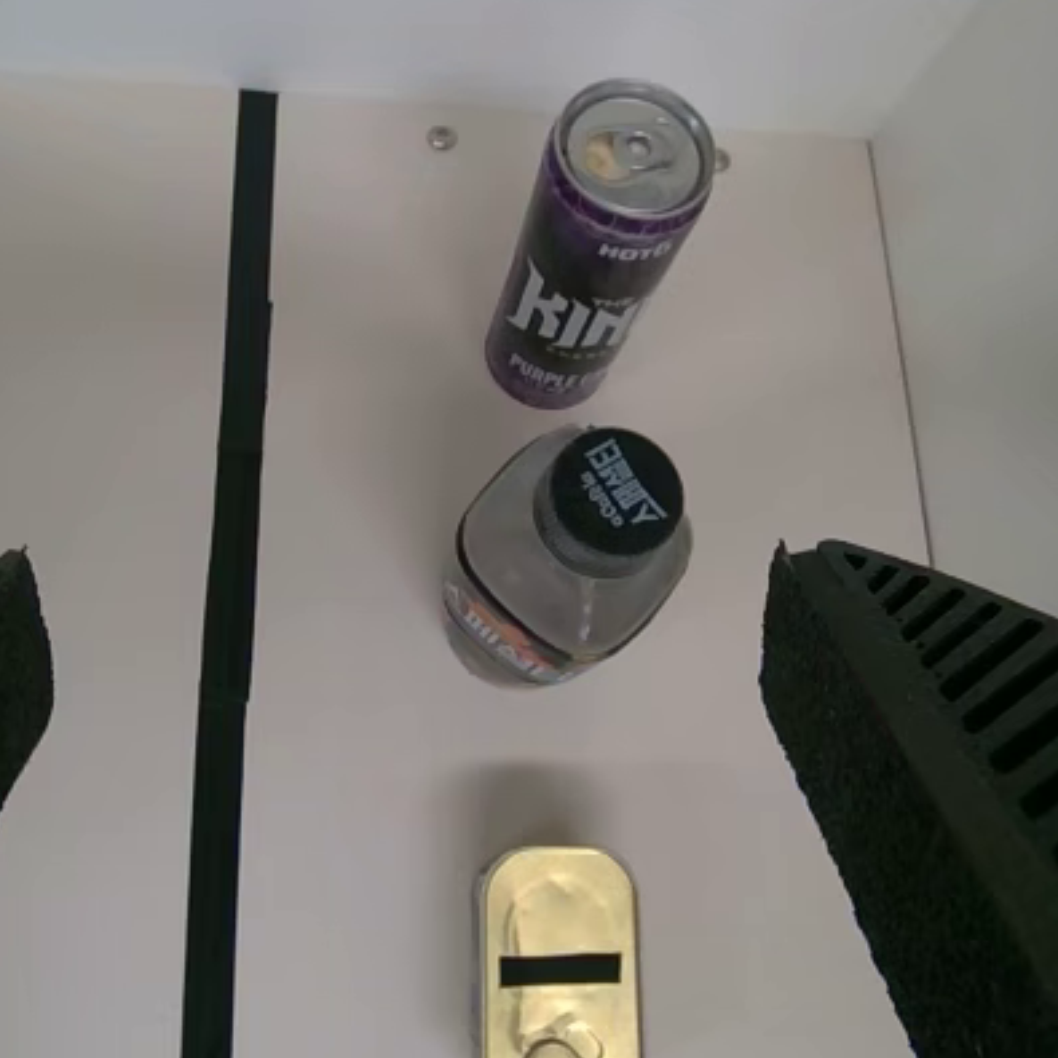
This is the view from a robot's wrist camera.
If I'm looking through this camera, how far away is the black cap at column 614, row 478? 29.1 cm
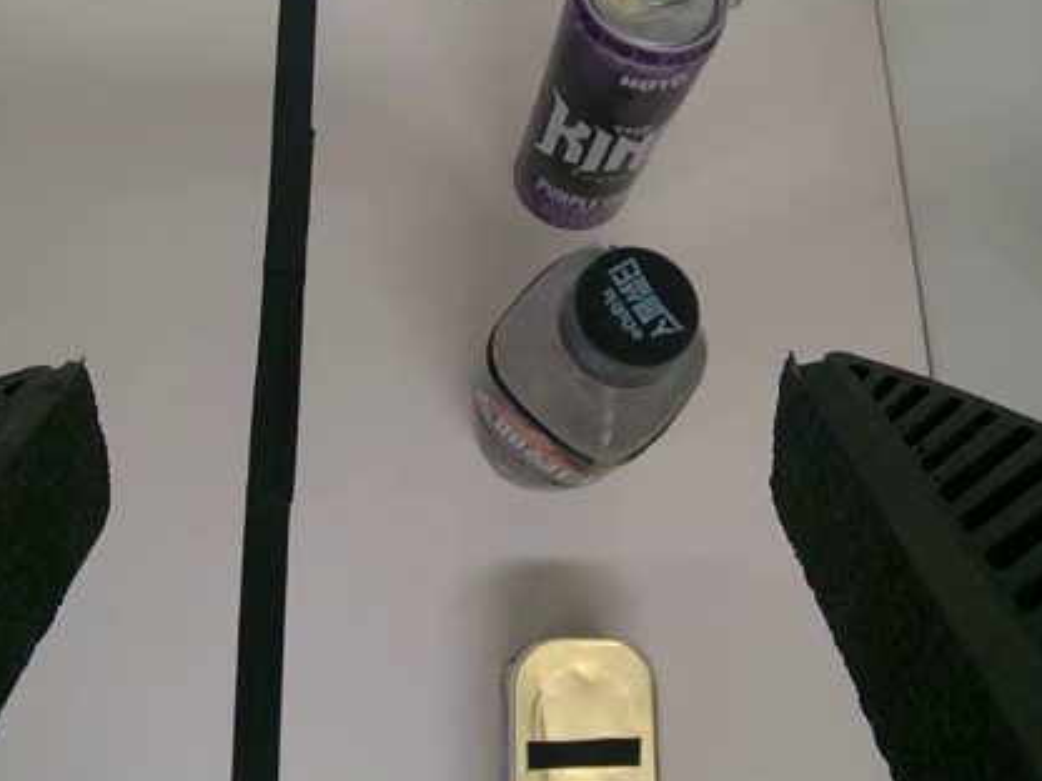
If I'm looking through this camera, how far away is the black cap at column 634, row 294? 29.1 cm
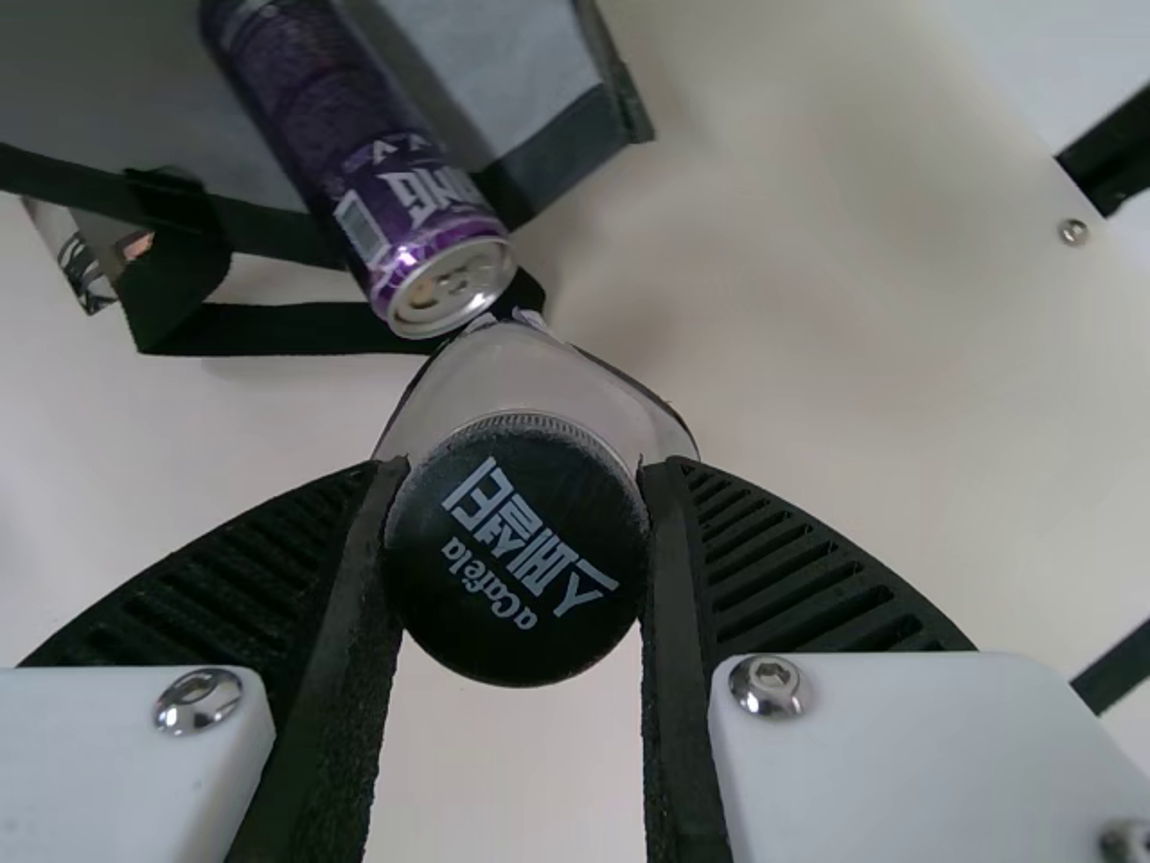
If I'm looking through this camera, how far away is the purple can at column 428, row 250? 24.9 cm
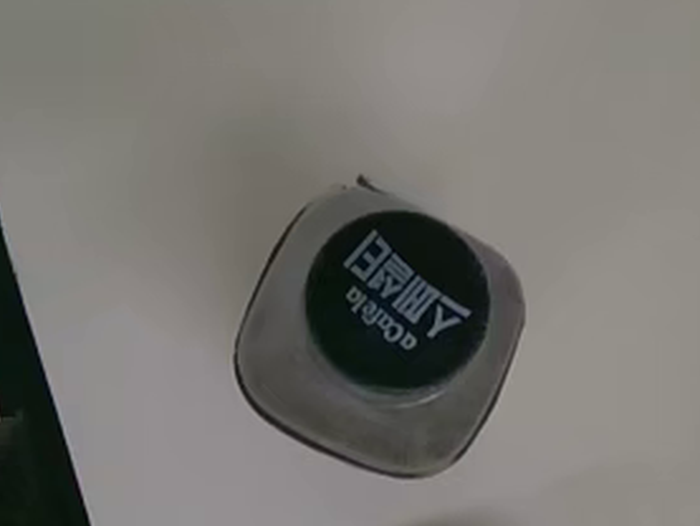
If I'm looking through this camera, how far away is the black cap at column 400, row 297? 20.4 cm
